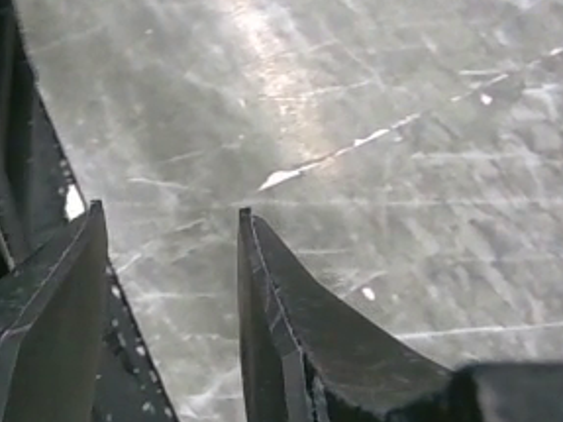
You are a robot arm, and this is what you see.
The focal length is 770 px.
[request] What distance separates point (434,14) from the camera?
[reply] Looks like 0.502m.
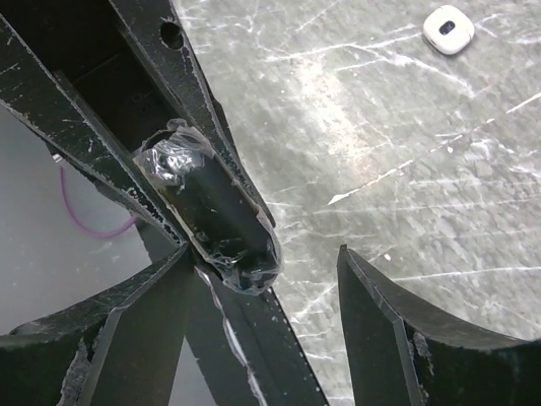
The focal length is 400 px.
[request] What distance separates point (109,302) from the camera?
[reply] Looks like 0.091m.
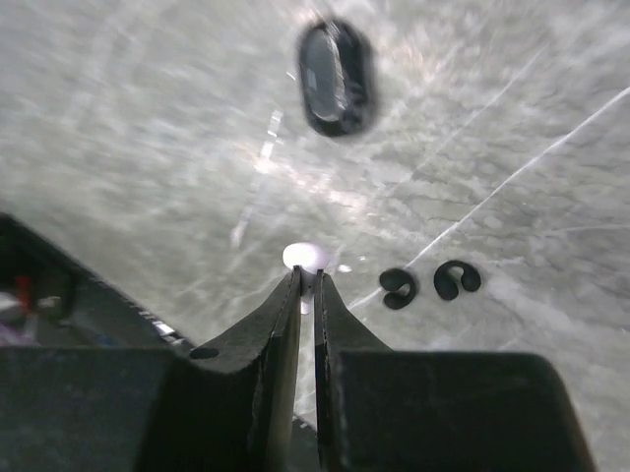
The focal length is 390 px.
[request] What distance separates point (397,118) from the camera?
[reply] Looks like 0.232m.
